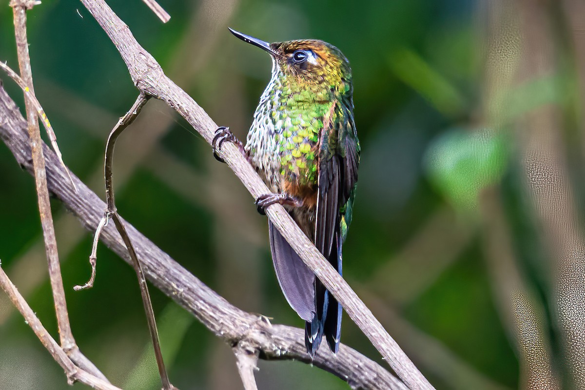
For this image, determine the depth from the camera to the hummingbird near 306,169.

It's 24.3 cm away.

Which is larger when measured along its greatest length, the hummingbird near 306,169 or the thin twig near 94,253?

The hummingbird.

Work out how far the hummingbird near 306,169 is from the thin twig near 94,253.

~6.9 cm

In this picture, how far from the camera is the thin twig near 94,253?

Depth: 20.1 cm.

